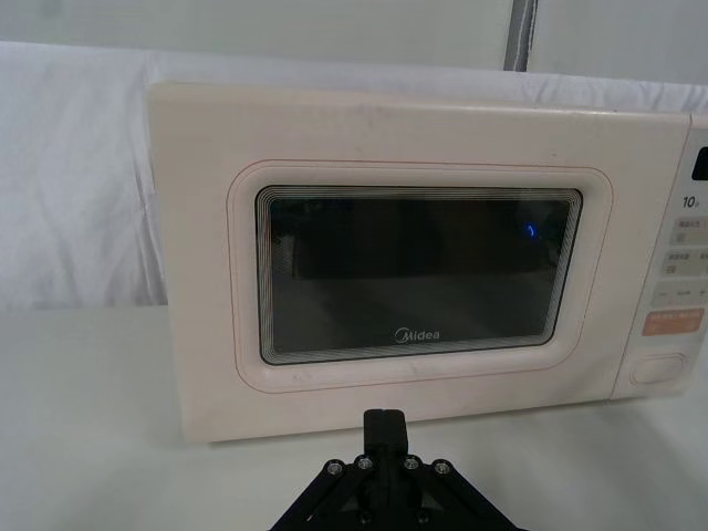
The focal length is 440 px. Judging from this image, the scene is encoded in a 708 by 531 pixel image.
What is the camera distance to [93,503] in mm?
282

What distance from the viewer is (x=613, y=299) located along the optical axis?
13.38 inches

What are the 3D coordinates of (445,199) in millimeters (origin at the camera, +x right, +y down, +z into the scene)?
(57, -43, 285)

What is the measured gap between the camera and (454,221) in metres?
0.29

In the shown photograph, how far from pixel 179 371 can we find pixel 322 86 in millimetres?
418

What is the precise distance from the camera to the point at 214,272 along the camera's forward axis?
26.5 centimetres

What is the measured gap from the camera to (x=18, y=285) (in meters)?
0.57

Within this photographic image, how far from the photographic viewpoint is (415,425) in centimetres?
35.1

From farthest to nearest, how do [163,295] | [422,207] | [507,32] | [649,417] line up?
[507,32] > [163,295] > [649,417] > [422,207]

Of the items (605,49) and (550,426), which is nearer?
(550,426)

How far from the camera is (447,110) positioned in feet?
0.85

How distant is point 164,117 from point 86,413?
0.27 m

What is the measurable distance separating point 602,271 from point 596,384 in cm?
10.6

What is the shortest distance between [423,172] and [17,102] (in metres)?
0.52

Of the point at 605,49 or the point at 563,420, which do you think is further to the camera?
the point at 605,49

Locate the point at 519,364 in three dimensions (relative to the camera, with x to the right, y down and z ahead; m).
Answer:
(0.128, 0.077, 0.344)

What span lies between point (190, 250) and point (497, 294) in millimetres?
214

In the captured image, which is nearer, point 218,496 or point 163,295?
point 218,496

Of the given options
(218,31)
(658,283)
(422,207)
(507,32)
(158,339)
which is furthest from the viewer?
(507,32)

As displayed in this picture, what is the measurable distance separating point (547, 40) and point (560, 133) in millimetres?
692

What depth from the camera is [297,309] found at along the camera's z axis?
29.2 cm

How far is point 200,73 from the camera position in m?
0.54

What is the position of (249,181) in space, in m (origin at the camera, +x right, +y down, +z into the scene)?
(-0.061, -0.048, 0.249)
